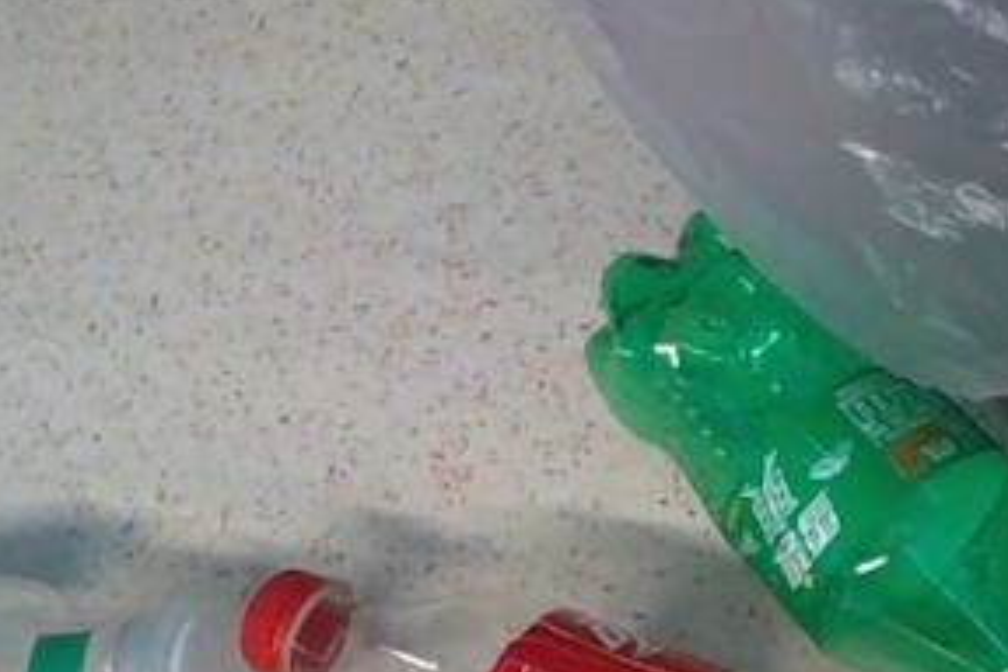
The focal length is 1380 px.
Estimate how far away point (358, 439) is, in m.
0.422
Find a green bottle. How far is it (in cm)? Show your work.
Position in the image: (859, 491)
Edge pixels: (786, 608), (968, 415)
Apparent size = √((968 - 786)² + (608 - 415)²) = 265 px
Actual size ≈ 6.0 cm
Distance from the camera = focal length × actual size / apparent size = 1380 × 6.0 / 265 = 31.2 cm
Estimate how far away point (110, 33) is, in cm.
55.9
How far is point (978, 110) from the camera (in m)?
0.121
